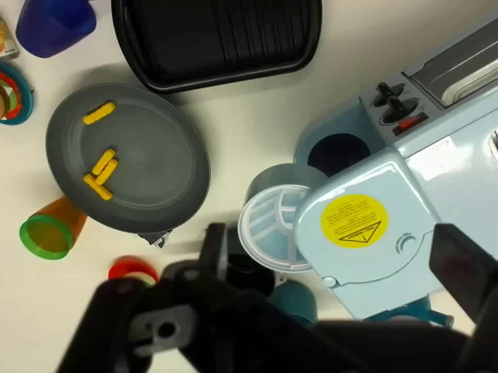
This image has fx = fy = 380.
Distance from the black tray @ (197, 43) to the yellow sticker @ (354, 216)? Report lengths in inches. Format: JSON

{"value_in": 12.7}

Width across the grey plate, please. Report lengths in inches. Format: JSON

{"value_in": 10.2}

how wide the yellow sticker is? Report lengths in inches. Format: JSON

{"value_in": 2.6}

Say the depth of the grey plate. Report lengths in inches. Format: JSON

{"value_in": 25.0}

